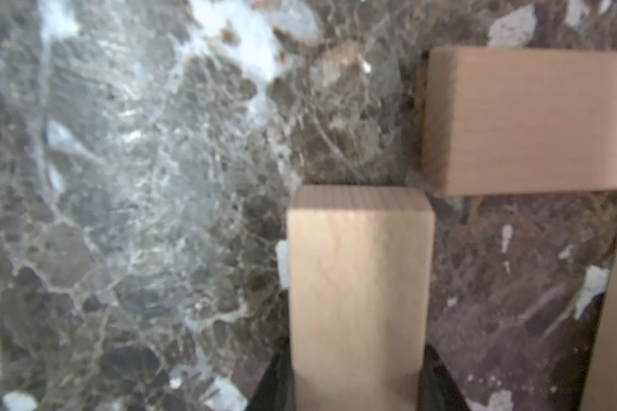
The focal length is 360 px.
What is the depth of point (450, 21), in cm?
8.2
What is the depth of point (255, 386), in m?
0.097
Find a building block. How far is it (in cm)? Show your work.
Location: (358, 274)
Opposite edges: (290, 332), (425, 332)
Apparent span = 425 − 290 = 135 px
Real span ≈ 3.0 cm
Depth = focal length × real span ÷ apparent span = 360 × 3.0 ÷ 135 = 8.0 cm
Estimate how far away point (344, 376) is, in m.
0.082
